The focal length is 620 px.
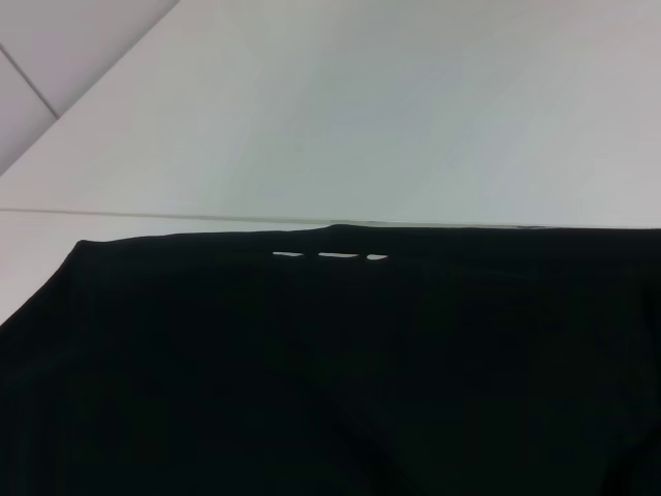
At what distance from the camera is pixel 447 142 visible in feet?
1.605

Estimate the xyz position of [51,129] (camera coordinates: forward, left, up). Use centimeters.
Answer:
(88.9, 40.1, 17.0)

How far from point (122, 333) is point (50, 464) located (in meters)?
0.103

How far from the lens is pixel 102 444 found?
1.303ft

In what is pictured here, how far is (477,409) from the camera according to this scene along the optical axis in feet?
1.035

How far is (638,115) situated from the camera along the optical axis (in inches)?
16.67

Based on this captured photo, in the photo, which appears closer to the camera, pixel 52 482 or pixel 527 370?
pixel 527 370

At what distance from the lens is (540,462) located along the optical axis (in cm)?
28.6

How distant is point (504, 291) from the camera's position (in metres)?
0.359

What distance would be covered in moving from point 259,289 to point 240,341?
1.77 inches

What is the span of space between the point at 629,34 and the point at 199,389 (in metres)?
0.418

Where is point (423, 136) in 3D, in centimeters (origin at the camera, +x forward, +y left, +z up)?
(50.8, -7.1, 9.2)

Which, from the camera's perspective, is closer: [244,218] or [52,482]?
[52,482]

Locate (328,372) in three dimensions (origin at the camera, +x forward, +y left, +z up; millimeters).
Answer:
(367, 5, -72)

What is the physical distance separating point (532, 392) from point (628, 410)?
43 millimetres

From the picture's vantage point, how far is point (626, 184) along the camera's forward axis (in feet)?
1.259

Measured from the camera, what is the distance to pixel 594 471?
0.274 m

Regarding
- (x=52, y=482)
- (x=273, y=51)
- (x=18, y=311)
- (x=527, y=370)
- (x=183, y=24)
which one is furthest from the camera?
(x=183, y=24)

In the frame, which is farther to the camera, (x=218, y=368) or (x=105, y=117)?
(x=105, y=117)

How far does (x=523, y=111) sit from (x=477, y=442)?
27.5 centimetres

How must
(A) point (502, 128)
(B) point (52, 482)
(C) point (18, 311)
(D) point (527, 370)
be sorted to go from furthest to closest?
(C) point (18, 311)
(A) point (502, 128)
(B) point (52, 482)
(D) point (527, 370)

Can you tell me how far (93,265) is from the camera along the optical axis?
0.551 m

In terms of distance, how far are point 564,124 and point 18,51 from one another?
2.487ft
